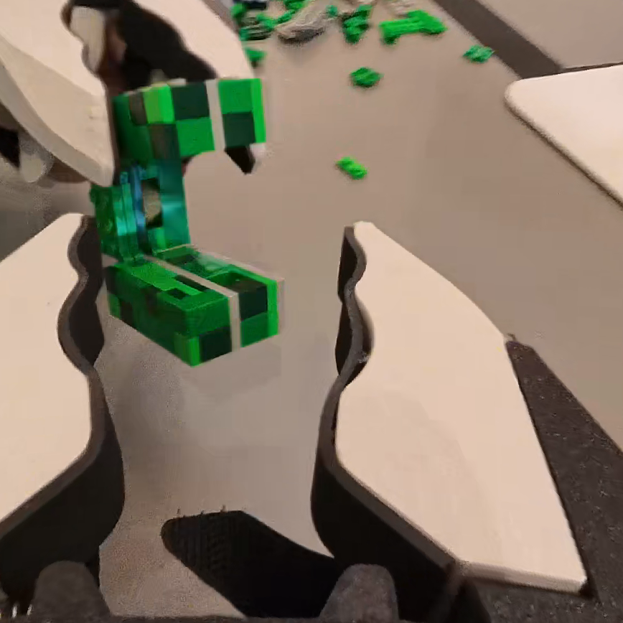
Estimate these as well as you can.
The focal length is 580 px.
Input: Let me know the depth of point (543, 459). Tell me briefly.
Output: It's roughly 80 mm from the lens.
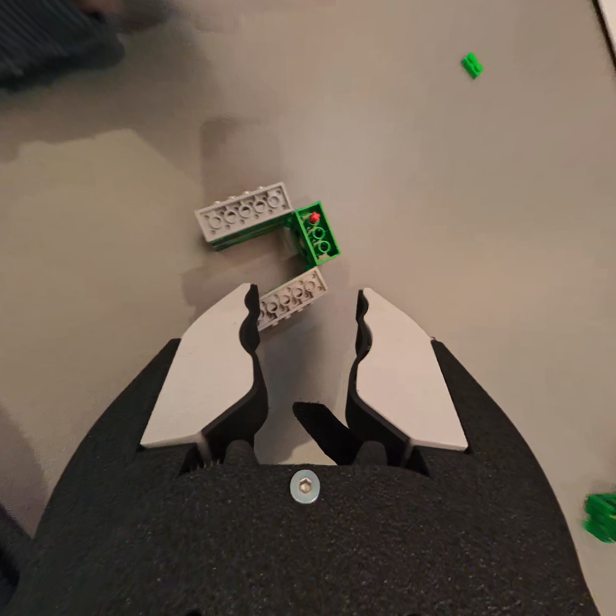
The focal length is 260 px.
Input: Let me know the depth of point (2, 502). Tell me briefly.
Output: It's roughly 147 mm from the lens.
